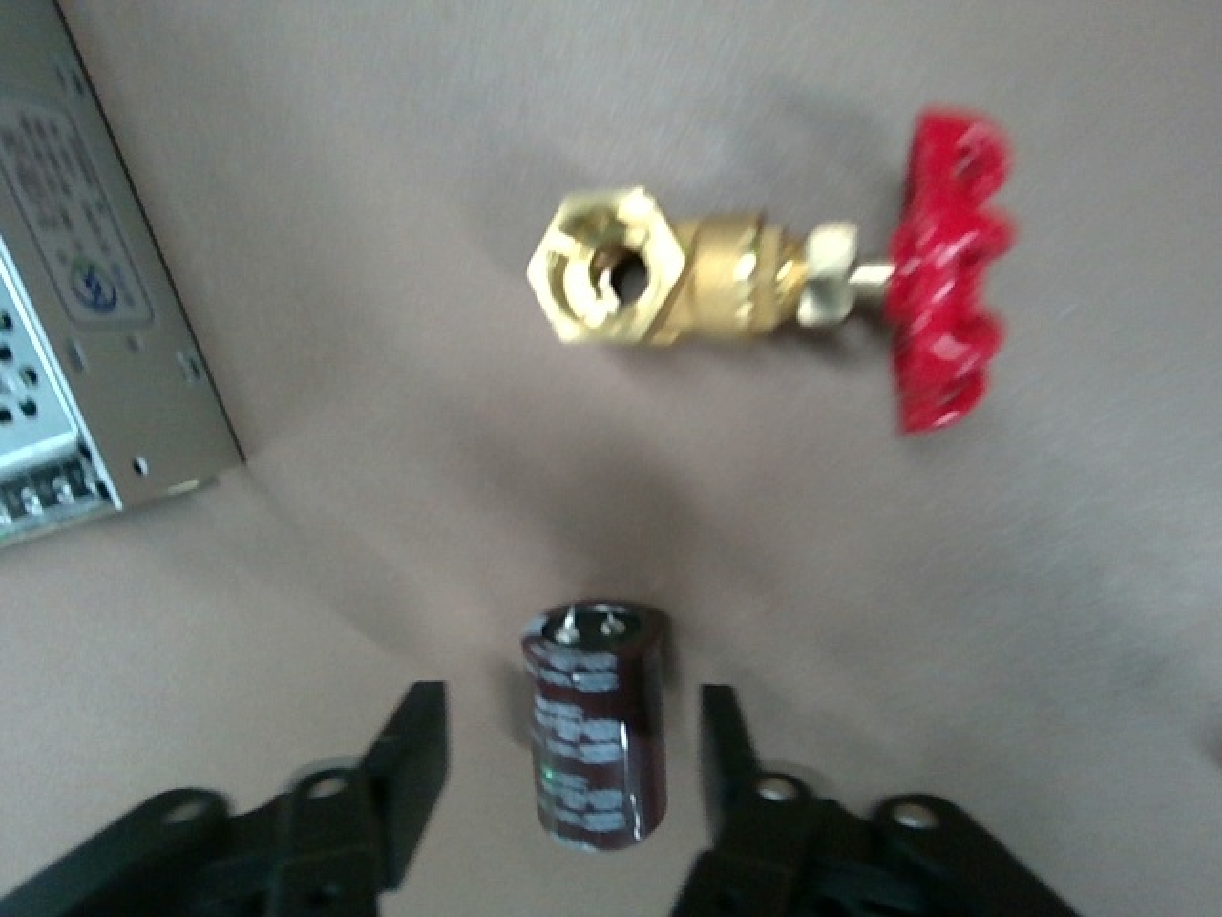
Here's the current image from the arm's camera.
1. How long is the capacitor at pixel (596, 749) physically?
5.1 cm
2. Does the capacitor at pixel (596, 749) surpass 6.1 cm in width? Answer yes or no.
no
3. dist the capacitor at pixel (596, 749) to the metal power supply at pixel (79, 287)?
13.8 cm
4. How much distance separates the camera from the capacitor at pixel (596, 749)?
14.7 cm
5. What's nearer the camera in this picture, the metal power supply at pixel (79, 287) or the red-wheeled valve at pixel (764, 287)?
the red-wheeled valve
